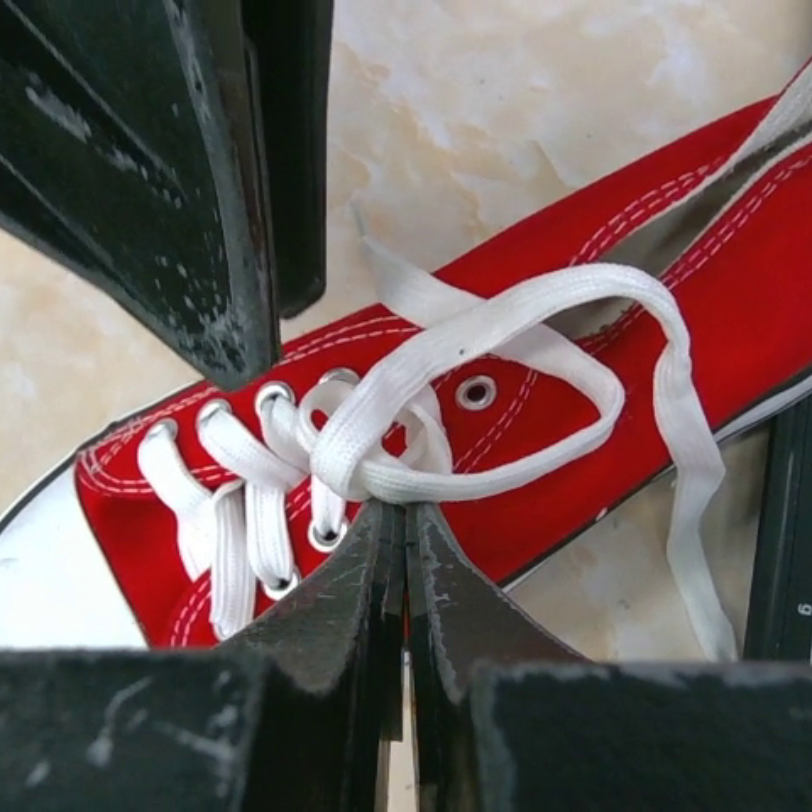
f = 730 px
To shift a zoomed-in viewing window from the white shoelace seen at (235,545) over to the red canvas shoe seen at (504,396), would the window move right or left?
right
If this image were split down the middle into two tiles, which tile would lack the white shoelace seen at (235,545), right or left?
right
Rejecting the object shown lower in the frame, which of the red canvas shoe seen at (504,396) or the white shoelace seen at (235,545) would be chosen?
the red canvas shoe
